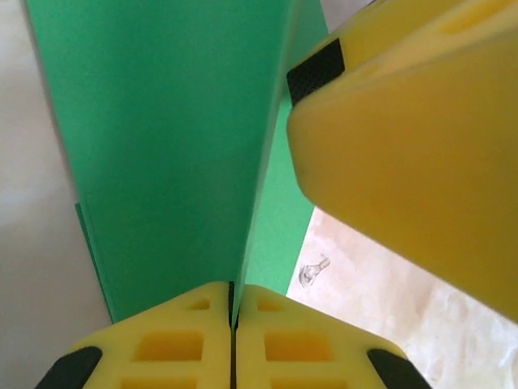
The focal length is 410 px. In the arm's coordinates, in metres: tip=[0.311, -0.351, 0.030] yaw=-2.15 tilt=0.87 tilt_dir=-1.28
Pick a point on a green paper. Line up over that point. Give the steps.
Green paper: at (162, 4)
Where the gripper would land: (202, 296)
Error right in the picture ≈ -0.016 m
Error up in the picture ≈ 0.073 m
Picture right, in the arm's axes = (cos(yaw), sin(yaw)) = (cos(-2.15), sin(-2.15)) = (-0.547, -0.837)
Picture up, in the arm's axes = (-sin(yaw), cos(yaw)) = (0.837, -0.547)
Move = error right * picture right + error up * picture up = -0.016 * (-0.547, -0.837) + 0.073 * (0.837, -0.547) = (0.070, -0.027) m
Goal = tip + move = (0.311, -0.351) + (0.070, -0.027) = (0.381, -0.378) m
Length of the move = sqrt(0.070^2 + (-0.027)^2) = 0.075 m
Lined up before moving (within 0.02 m)? 0.075 >= 0.02, so no
